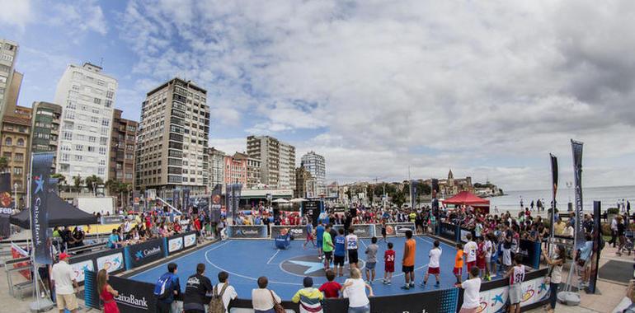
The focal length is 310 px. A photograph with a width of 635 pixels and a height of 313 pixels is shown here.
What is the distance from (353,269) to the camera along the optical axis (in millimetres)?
6590

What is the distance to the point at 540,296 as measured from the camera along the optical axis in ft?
30.0

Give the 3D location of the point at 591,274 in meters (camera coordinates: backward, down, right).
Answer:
(-10.38, 3.97, 9.21)

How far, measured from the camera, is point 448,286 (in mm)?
11539

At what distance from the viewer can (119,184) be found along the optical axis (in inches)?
2904

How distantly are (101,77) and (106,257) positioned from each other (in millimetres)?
81117

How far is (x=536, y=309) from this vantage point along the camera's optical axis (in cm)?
909

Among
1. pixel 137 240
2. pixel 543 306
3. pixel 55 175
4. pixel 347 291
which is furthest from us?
pixel 55 175

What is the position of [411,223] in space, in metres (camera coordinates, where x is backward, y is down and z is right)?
(-24.67, 5.37, 7.47)

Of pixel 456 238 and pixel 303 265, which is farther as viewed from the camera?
pixel 456 238

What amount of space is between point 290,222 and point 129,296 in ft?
65.3

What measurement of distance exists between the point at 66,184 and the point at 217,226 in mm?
64450

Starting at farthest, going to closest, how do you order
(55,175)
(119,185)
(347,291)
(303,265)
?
1. (119,185)
2. (55,175)
3. (303,265)
4. (347,291)

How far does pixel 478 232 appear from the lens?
1764cm

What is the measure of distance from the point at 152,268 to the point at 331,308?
12.8m

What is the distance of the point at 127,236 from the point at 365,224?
16.6m

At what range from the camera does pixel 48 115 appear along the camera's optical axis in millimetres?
67625

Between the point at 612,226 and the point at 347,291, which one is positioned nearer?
the point at 347,291

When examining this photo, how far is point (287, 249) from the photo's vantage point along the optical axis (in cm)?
2000

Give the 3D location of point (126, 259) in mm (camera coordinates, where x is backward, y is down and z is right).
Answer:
(-14672, 4876, -9066)

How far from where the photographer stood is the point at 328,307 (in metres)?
6.63

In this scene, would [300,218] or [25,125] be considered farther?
[25,125]

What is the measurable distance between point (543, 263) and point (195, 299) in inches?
609
